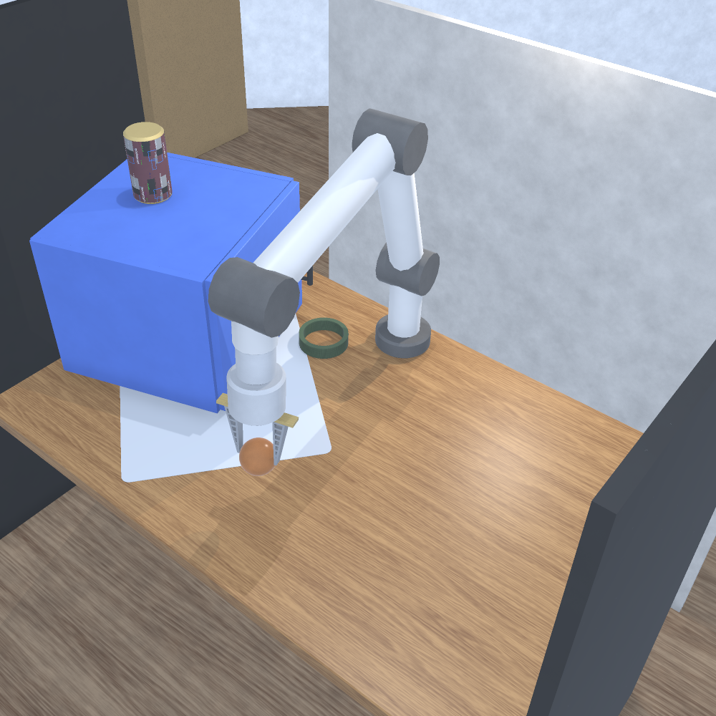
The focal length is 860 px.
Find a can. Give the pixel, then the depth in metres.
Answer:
[147,162], 1.410 metres

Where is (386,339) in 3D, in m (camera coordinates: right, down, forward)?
(0.053, -0.034, 1.581)

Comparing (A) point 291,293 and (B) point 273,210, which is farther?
(B) point 273,210

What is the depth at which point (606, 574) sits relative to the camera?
2.374 feet

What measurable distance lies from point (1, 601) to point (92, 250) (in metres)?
1.062

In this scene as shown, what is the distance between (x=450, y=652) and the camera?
1.140m

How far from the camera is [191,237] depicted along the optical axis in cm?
138.9

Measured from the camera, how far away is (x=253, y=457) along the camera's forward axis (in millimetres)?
1243

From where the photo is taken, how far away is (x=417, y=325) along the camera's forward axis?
62.19 inches

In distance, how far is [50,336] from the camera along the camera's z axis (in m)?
1.981

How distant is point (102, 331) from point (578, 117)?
0.914 metres

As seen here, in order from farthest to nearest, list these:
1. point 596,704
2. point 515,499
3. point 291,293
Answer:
1. point 515,499
2. point 596,704
3. point 291,293

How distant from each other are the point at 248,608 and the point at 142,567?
976 mm

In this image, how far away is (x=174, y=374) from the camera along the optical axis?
1.449 metres

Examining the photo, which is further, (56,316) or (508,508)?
(56,316)

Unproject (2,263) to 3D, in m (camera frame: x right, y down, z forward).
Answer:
(-0.741, -0.196, 1.792)

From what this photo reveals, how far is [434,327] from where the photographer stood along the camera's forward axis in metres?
2.050

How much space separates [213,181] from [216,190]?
3.4cm
